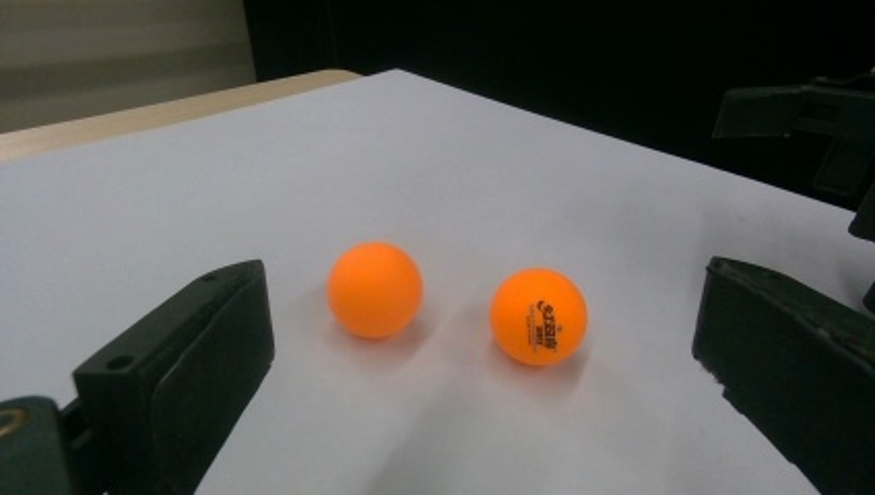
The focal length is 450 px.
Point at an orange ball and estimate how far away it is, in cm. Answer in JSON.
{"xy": [374, 281], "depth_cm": 17.5}
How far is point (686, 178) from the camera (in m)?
0.374
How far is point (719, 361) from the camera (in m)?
0.079
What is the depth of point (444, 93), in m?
0.476
